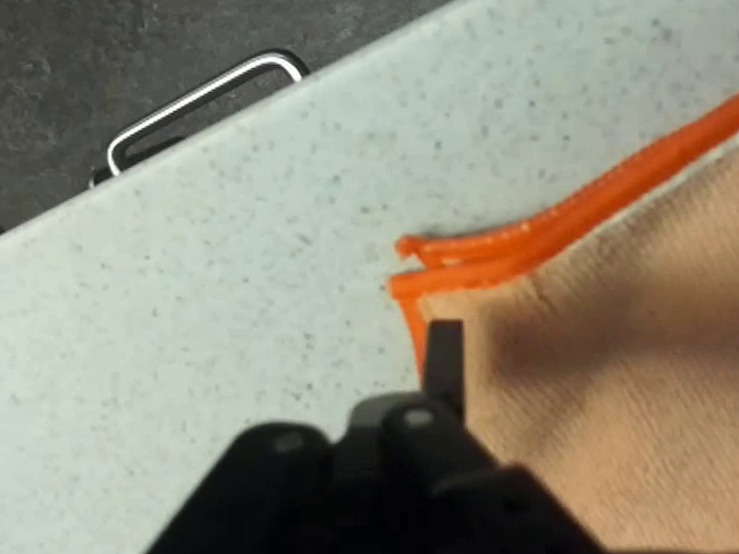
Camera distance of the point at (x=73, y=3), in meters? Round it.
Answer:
Approx. 1.35m.
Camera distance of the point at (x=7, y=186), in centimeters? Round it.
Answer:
Approx. 157cm.
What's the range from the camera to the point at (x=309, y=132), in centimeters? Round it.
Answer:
Approx. 20cm.
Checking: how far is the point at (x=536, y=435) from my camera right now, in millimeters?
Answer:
Approx. 202mm.
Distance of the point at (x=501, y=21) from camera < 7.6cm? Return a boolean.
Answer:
False
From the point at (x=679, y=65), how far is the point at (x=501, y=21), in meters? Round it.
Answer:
Approx. 0.04m.
